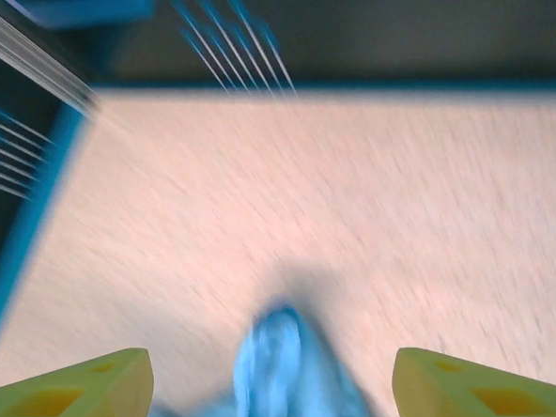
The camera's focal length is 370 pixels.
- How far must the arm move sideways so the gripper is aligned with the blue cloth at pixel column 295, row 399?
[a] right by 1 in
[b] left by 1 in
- a
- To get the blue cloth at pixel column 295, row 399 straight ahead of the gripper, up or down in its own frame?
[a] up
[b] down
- b
